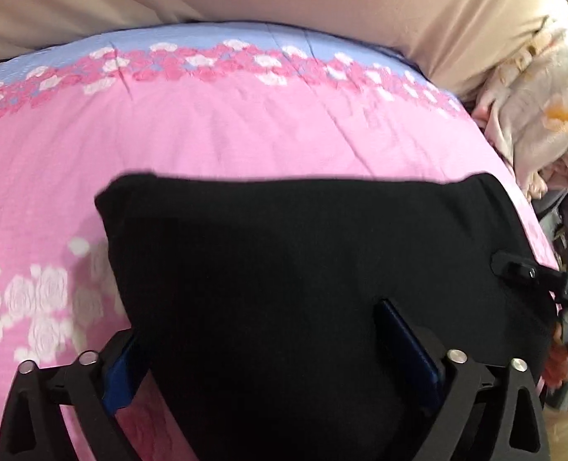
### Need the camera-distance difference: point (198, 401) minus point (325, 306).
Looks like -3.5 centimeters.

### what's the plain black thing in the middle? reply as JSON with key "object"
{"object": "black cloth or garment"}

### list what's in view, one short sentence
A black piece of cloth on a pink and blue flowered bedsheet, with light floral fabric at the right, beige fabric at the top and black gripper parts at the edges.

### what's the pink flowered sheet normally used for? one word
Bedding

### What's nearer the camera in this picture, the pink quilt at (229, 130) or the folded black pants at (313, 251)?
The folded black pants sit closer.

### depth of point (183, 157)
Somewhere near 15.5 centimeters.

